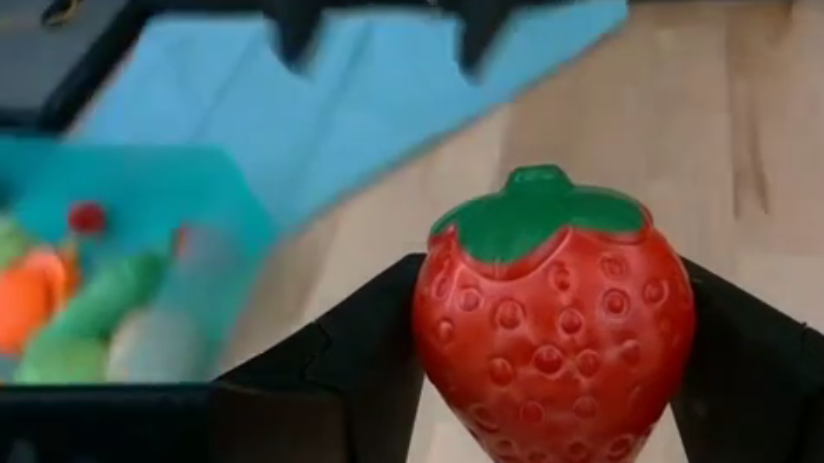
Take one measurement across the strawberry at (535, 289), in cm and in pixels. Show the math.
Real size ≈ 4.3 cm
Opposite edges: (474, 198), (641, 447)
Size in the image = √((641 - 474)² + (447 - 198)²) = 300 px
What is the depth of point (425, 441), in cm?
27.0
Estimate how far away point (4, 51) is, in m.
2.237
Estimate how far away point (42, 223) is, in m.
0.405
